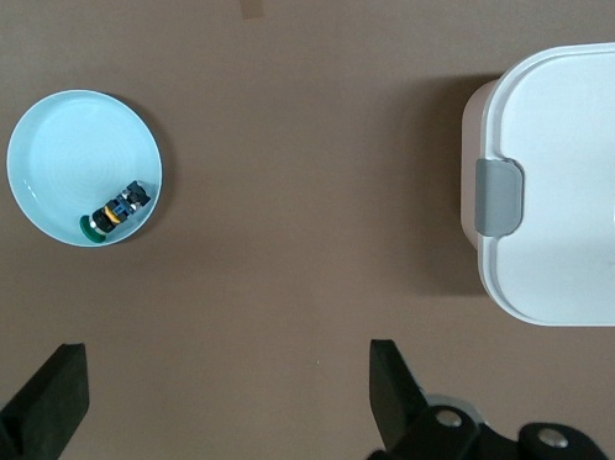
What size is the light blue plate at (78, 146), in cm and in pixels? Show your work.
Real size ≈ 18.4 cm
Edge pixels: (27, 111), (140, 225)
Apparent size = √((140 − 27)² + (225 − 111)²) = 161 px
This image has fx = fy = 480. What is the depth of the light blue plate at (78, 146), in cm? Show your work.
Distance = focal length × real size ÷ apparent size = 480 × 18.4 ÷ 161 = 54.9 cm
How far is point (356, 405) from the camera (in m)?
0.591
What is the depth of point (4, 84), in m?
0.556
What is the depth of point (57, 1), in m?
0.537
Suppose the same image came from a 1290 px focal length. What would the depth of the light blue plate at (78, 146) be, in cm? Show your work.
Distance = focal length × real size ÷ apparent size = 1290 × 18.4 ÷ 161 = 147.4 cm
